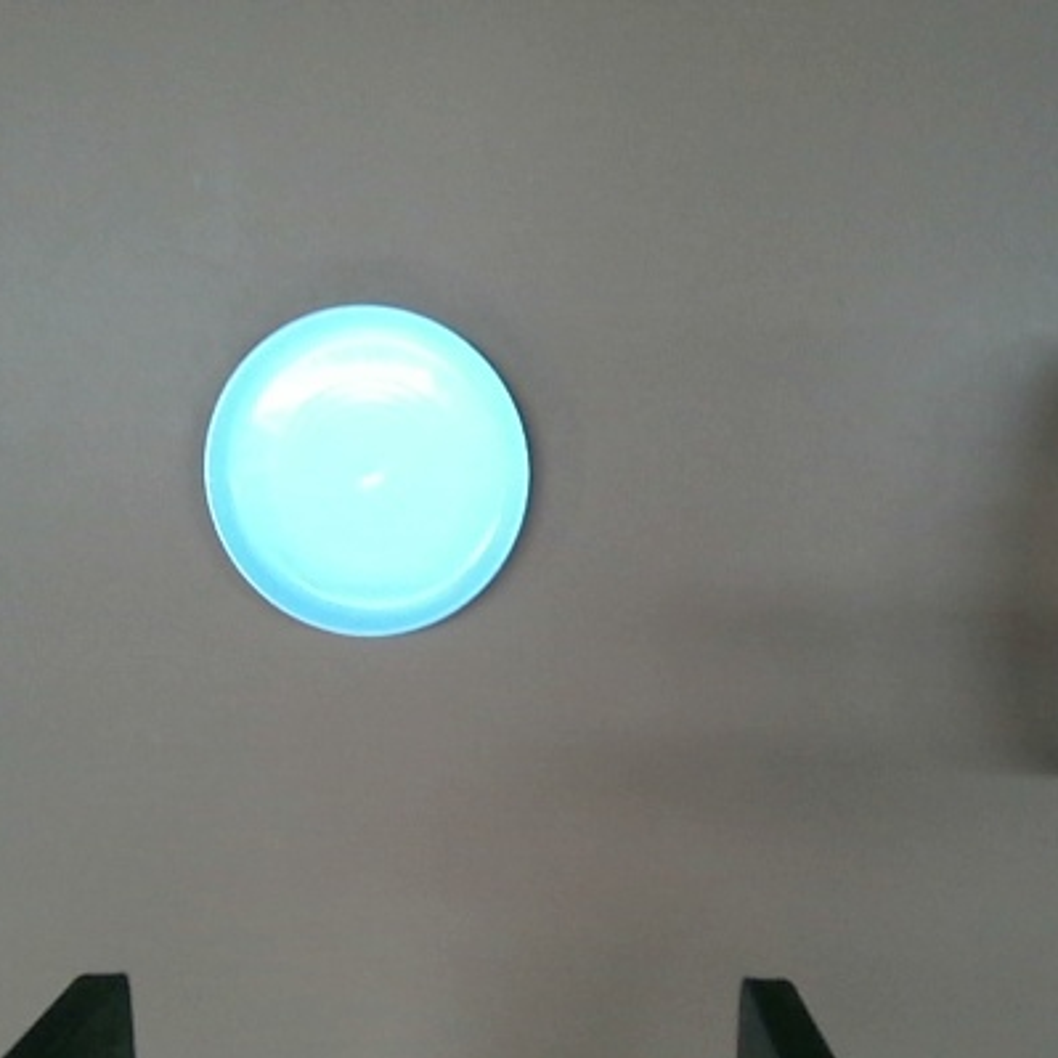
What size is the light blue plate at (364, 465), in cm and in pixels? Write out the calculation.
Actual size ≈ 18.6 cm
Edges: (367, 306), (367, 635)
Size in the image = 635 - 306 = 329 px
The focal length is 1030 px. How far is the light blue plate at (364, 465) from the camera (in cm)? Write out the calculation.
Depth = focal length × actual size / size in the image = 1030 × 18.6 / 329 = 58.2 cm
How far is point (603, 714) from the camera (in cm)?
62.5
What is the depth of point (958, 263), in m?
0.573
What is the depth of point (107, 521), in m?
0.612
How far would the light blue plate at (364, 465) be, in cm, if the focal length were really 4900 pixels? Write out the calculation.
Depth = focal length × actual size / size in the image = 4900 × 18.6 / 329 = 277.0 cm
